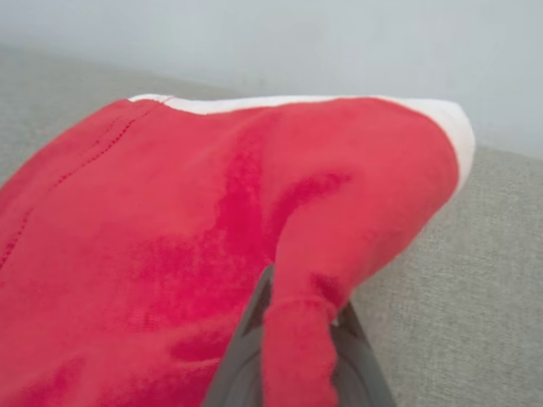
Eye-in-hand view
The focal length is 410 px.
Is the spot at (x=529, y=403) further back in the scene than the spot at (x=140, y=44)? Return JSON.
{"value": false}
I need to know if the spot at (x=233, y=76) is closer than 30 cm to the camera. Return JSON.
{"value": false}
Tell me how far into the scene the spot at (x=481, y=206) sits, measured from the camera. In cm, please. Round it. Return JSON.
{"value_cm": 21}
